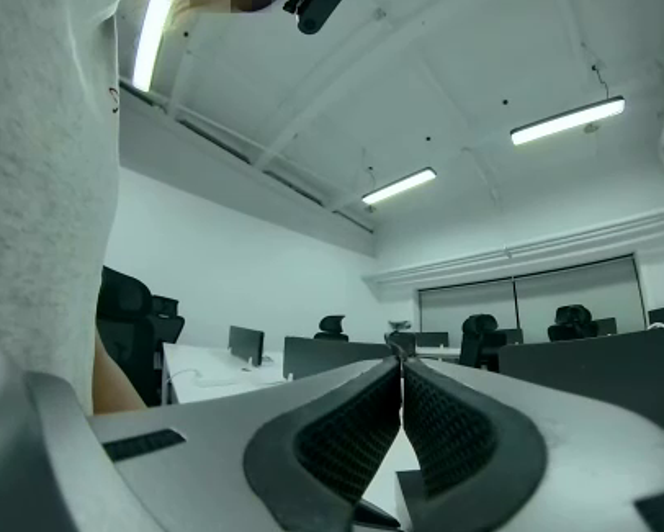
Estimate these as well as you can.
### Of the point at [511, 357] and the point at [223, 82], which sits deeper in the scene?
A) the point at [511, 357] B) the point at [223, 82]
B

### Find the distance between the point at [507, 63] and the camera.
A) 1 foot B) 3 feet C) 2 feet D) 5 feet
D

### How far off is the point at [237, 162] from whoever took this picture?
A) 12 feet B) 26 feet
A

